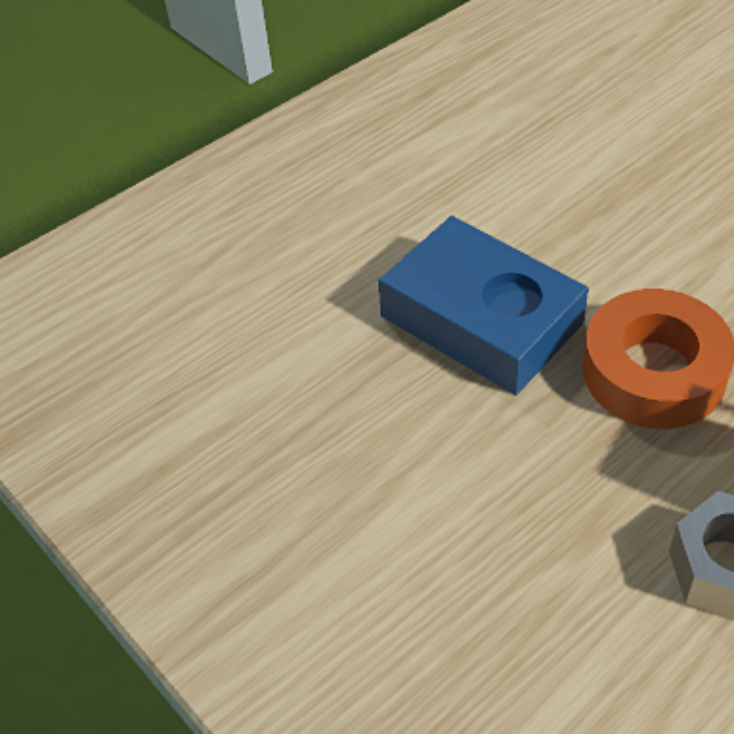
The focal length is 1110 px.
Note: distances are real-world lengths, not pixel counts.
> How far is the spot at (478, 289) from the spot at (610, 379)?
About 7 cm
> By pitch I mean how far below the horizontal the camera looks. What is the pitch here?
About 50 degrees
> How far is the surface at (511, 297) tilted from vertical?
About 90 degrees
